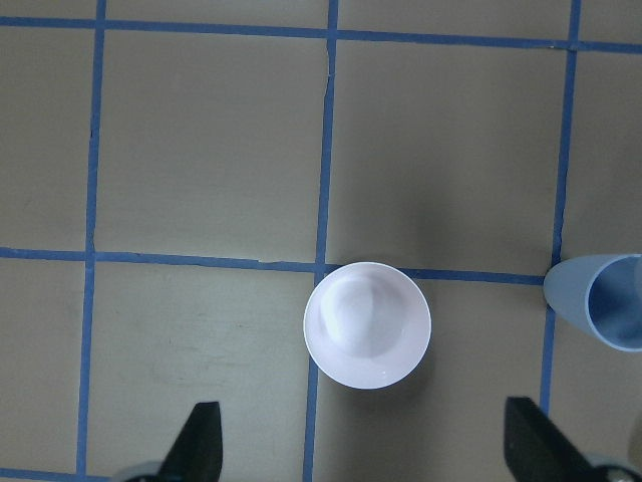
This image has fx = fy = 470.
- camera depth of the spot at pixel (306, 184): 48 cm
- the spot at pixel (306, 184) → the spot at pixel (152, 329) length: 22 cm
- the spot at pixel (180, 359) depth estimate: 49 cm
